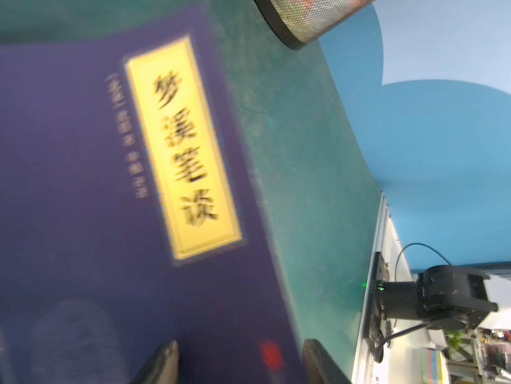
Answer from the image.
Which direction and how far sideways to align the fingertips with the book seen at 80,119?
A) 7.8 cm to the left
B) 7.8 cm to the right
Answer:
A
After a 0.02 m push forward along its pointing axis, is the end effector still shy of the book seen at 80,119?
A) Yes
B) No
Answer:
A
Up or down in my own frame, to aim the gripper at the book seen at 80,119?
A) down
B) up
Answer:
B
